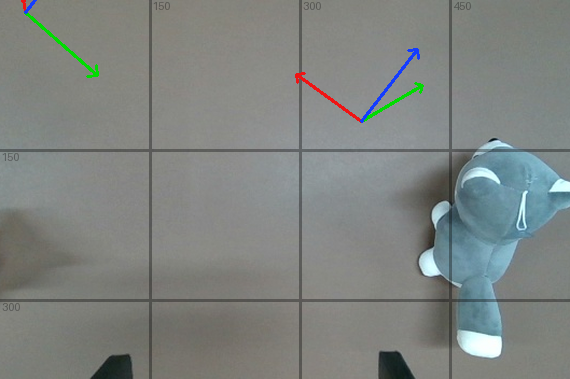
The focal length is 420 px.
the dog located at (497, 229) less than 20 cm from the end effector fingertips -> no
